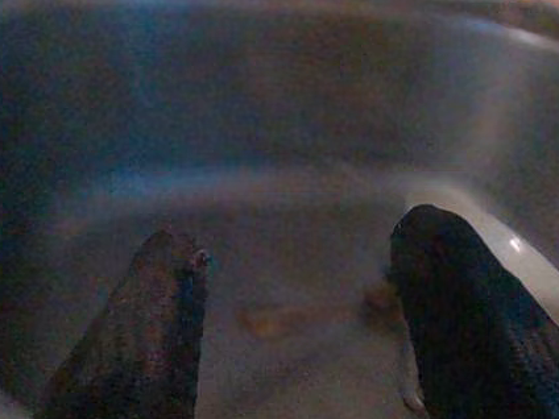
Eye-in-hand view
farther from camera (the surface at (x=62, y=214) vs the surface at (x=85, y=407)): surface at (x=62, y=214)
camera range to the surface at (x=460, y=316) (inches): 3.0
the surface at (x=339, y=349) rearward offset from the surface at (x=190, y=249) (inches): 11.8
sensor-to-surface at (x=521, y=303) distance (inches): 2.9
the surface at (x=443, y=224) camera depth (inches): 3.7
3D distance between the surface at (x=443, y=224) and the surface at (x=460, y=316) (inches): 0.9
